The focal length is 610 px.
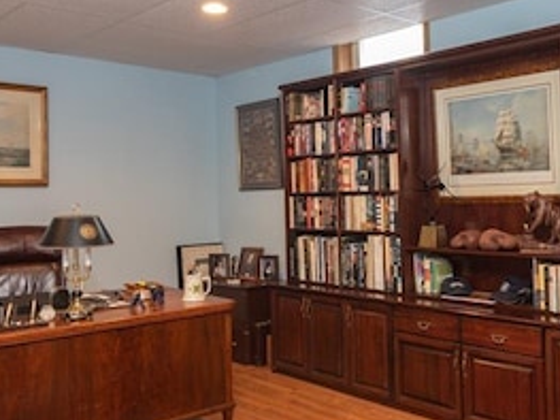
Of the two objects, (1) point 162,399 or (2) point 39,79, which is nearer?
(1) point 162,399

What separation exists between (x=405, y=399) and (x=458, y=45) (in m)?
2.10

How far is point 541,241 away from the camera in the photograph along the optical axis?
3.18m

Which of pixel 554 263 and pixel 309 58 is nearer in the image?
pixel 554 263

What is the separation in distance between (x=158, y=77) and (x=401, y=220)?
103 inches

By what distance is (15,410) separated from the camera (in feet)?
8.27

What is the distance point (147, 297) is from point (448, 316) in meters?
1.56

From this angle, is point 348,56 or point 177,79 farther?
point 177,79

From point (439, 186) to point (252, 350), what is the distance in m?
1.88

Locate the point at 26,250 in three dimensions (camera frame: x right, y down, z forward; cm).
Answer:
(-141, 23, 354)

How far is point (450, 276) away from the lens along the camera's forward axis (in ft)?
11.7

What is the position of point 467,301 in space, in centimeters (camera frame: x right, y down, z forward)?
(105, 51, 331)

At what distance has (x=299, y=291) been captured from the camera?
4135 mm

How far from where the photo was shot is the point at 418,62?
356 cm

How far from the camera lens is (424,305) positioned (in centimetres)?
332

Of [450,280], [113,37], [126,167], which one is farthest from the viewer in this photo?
[126,167]

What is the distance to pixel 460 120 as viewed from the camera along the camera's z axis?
3613 mm

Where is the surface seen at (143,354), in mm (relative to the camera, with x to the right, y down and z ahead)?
(-616, 669, 2862)

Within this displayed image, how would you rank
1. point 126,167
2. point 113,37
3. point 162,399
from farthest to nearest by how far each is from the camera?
point 126,167 > point 113,37 > point 162,399

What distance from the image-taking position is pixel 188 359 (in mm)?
3015

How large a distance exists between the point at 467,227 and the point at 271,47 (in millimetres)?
1964

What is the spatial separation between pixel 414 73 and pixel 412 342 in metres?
1.62

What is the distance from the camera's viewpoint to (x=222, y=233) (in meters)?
5.54
